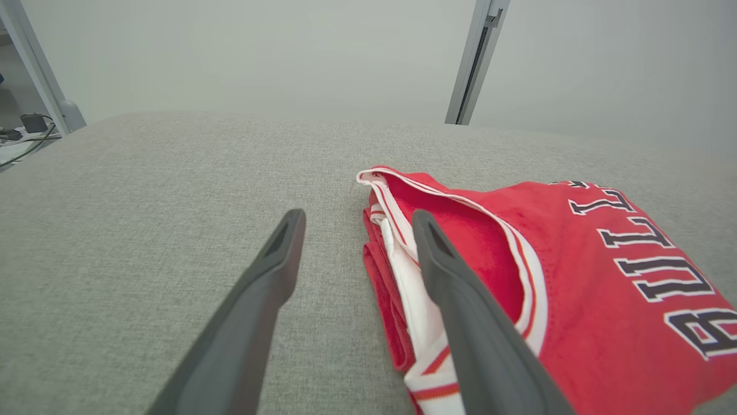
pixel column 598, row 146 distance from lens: 37.9cm
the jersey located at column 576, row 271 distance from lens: 15.6cm
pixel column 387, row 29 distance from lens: 59.9cm
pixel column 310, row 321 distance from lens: 15.7cm
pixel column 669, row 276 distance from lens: 15.9cm
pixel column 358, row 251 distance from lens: 19.8cm
